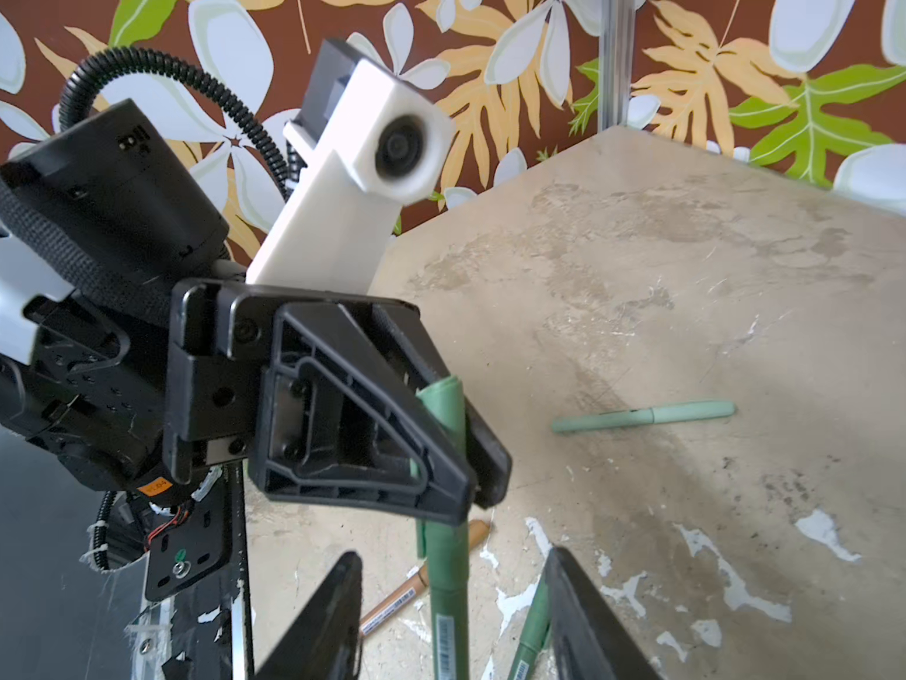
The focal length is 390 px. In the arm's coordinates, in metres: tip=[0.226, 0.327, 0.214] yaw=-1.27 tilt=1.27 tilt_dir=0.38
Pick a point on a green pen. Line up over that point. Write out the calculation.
Green pen: pixel (445, 582)
Spot straight below the gripper: (477, 618)
Offset right in the image ≈ -0.006 m
Offset up in the image ≈ 0.007 m
Image right, in the arm's axes = (cos(yaw), sin(yaw)) = (cos(-1.27), sin(-1.27)) = (0.296, -0.955)
Image up, in the arm's axes = (-sin(yaw), cos(yaw)) = (0.955, 0.296)
Move = offset right × image right + offset up × image up = -0.006 × (0.296, -0.955) + 0.007 × (0.955, 0.296) = (0.005, 0.008) m
New position = tip + move = (0.226, 0.327) + (0.005, 0.008) = (0.231, 0.335) m
Distance to move = √(0.005² + 0.008²) = 0.009 m
Already lined up (within 0.02 m)? 0.009 < 0.02, so yes
